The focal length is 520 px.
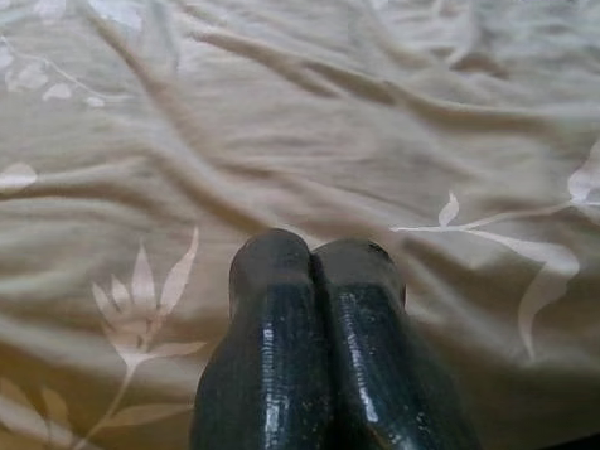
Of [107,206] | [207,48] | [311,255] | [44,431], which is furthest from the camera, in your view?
[207,48]

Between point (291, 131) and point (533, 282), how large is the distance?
0.475 ft

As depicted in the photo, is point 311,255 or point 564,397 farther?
point 564,397

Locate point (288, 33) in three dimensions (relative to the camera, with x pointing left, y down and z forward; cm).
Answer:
(0.9, -12.2, 32.7)

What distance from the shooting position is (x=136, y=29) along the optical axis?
12.65 inches

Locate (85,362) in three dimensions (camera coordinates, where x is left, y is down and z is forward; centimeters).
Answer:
(9.4, 6.0, 21.6)

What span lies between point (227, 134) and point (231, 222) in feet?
0.186

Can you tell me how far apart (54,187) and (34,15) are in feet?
0.482

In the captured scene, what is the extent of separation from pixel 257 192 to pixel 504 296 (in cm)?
13.0

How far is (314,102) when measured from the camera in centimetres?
29.5

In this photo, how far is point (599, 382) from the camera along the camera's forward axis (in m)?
0.261

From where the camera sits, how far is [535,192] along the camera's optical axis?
269 mm

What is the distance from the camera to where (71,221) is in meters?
0.240

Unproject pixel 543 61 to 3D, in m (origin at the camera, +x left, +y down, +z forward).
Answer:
(-0.150, -0.101, 0.325)

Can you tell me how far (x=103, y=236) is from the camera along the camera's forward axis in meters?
0.238

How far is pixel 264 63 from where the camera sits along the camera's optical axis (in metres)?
0.310

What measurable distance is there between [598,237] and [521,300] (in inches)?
2.05

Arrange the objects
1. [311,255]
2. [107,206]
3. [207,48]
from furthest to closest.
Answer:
[207,48] > [107,206] > [311,255]

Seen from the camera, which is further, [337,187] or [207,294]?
[337,187]

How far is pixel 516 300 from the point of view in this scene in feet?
0.821

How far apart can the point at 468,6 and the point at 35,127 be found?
286mm

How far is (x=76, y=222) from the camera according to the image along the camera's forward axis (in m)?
0.240

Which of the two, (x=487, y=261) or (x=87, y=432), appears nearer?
(x=87, y=432)
